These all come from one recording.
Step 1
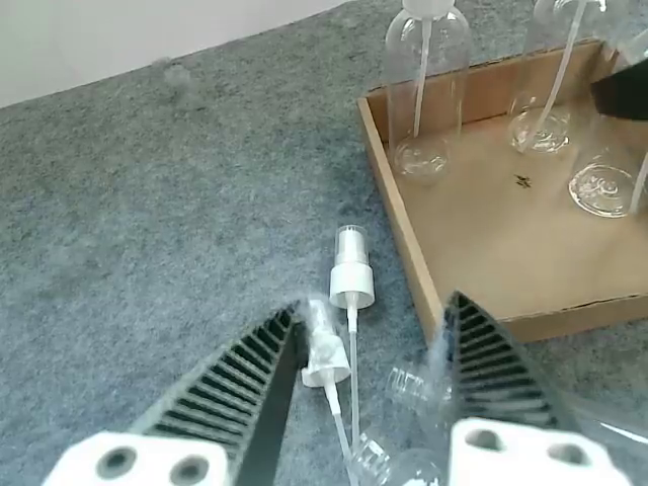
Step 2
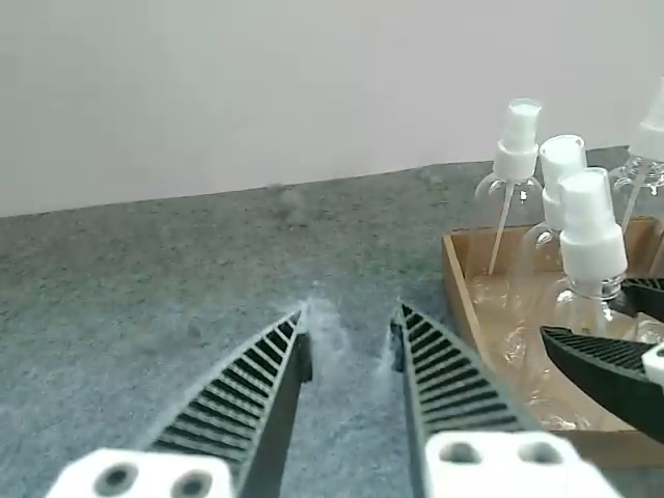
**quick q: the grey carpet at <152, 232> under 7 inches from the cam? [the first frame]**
Nope

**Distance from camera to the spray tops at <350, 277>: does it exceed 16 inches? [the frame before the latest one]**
Nope

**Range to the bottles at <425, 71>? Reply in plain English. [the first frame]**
The estimated depth of the bottles at <425, 71> from the camera is 9 inches.

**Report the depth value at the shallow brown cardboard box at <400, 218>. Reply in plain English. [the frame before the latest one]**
Looking through the camera, the shallow brown cardboard box at <400, 218> is about 9 inches away.

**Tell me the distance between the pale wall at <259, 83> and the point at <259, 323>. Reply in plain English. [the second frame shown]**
The direct distance between the pale wall at <259, 83> and the point at <259, 323> works out to 9 inches.

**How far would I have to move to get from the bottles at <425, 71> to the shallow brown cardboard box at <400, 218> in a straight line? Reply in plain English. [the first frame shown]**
Taking depth into account, the bottles at <425, 71> and the shallow brown cardboard box at <400, 218> are 3 inches apart.

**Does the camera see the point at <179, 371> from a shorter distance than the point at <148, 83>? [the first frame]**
Yep

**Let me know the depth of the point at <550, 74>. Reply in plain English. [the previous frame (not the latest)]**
From the lens, the point at <550, 74> is about 9 inches away.

